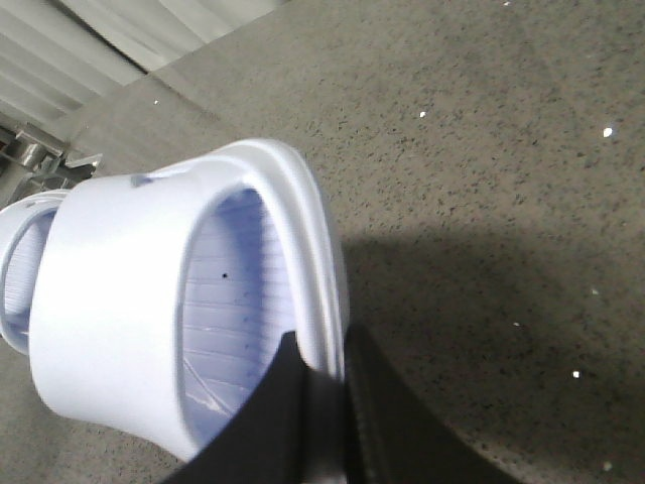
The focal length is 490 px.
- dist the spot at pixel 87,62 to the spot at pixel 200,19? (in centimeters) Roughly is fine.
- The spot at pixel 87,62 and the spot at pixel 200,19 sit about 35 cm from each other.
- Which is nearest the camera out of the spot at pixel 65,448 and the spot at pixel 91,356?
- Looking at the spot at pixel 65,448 and the spot at pixel 91,356, the camera sits closer to the spot at pixel 91,356.
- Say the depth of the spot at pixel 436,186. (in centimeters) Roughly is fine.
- Measured from the camera, the spot at pixel 436,186 is 32 cm away.
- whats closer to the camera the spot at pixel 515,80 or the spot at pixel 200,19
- Of the spot at pixel 515,80 and the spot at pixel 200,19, the camera is closer to the spot at pixel 515,80.
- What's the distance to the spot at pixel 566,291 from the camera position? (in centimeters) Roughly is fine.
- Measured from the camera, the spot at pixel 566,291 is 23 cm away.
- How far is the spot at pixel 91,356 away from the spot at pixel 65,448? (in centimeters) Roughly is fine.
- The distance separating the spot at pixel 91,356 and the spot at pixel 65,448 is roughly 44 cm.
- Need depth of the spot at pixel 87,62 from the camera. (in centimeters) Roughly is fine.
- The camera is separated from the spot at pixel 87,62 by 99 cm.
